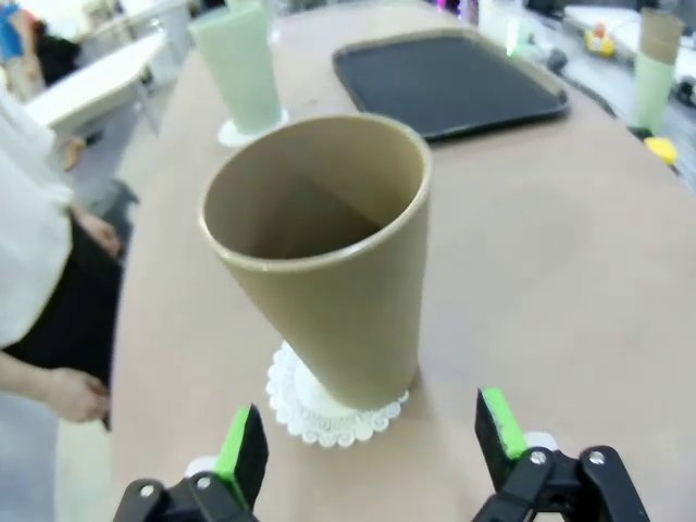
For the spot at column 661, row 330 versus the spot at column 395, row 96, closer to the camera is the spot at column 661, row 330.
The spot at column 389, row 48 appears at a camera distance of 60.2 cm.
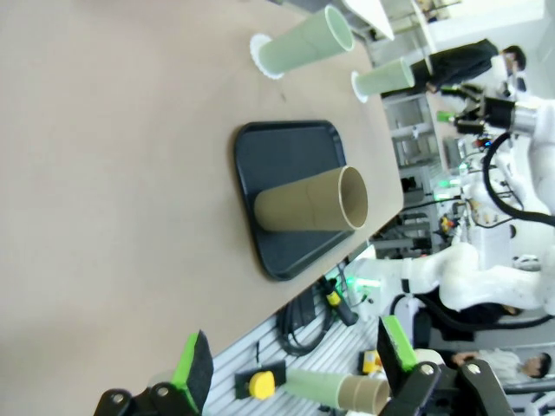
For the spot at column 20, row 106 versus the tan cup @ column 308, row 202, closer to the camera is the spot at column 20, row 106.
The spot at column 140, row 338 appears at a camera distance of 32.3 cm.
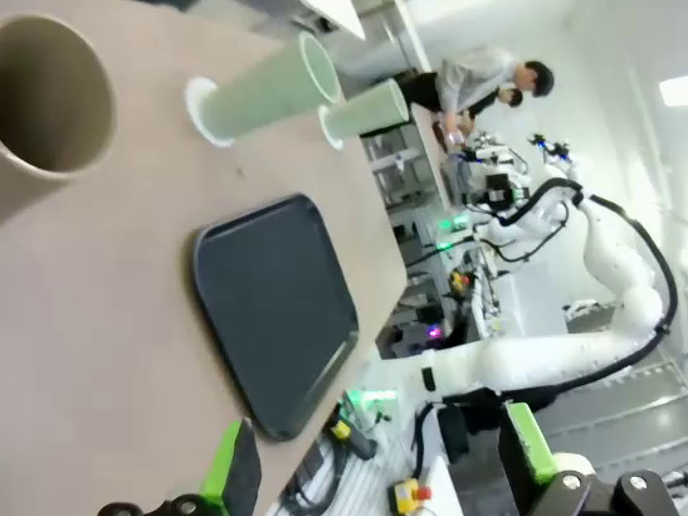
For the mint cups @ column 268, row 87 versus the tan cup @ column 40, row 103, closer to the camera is the tan cup.
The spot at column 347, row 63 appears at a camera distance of 376.1 cm.
